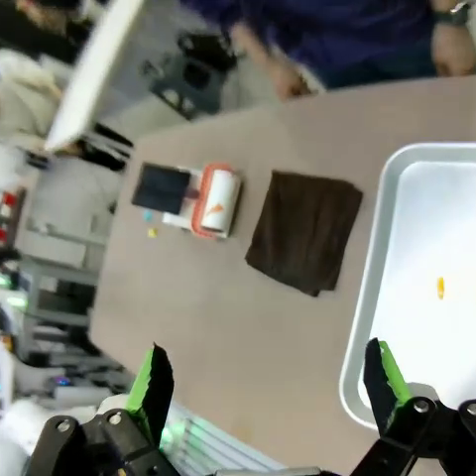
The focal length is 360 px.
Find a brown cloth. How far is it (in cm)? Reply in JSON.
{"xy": [308, 212], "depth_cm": 52.8}
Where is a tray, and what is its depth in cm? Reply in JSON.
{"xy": [472, 215], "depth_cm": 37.7}
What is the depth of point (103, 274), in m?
0.932
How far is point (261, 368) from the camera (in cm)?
53.3
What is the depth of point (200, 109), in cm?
217.4
